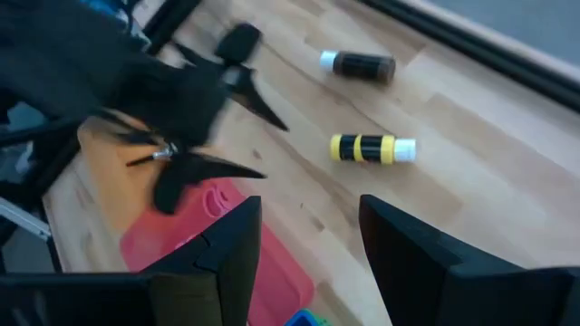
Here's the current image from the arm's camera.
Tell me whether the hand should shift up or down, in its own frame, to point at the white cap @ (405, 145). Down
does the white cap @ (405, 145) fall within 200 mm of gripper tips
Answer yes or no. No
